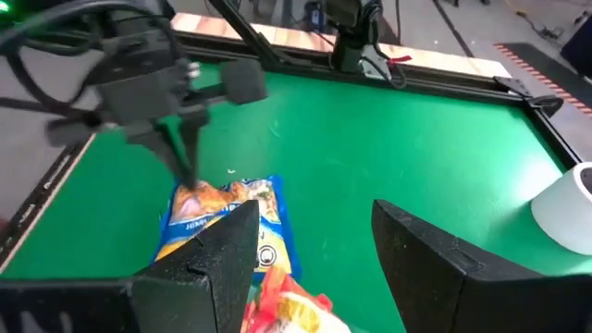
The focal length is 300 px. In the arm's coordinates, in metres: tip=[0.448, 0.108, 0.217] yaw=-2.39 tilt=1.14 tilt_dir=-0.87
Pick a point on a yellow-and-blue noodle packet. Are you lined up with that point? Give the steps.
Yellow-and-blue noodle packet: at (198, 207)
Going straight down, the gripper lands at: (292, 314)
Gap right in the picture ≈ -0.089 m
Gap up in the picture ≈ 0.116 m
Picture right, in the arm's axes = (cos(yaw), sin(yaw)) = (cos(-2.39), sin(-2.39)) = (-0.731, -0.683)
Picture up, in the arm's axes = (-sin(yaw), cos(yaw)) = (0.683, -0.731)
Move = gap right · picture right + gap up · picture up = -0.089 · (-0.731, -0.683) + 0.116 · (0.683, -0.731) = (0.144, -0.024) m
New position = tip + move = (0.448, 0.108) + (0.144, -0.024) = (0.592, 0.084) m
Distance to move = √(0.144² + (-0.024)²) = 0.146 m
Lined up (within 0.02 m)? 0.146 ≥ 0.02, so no
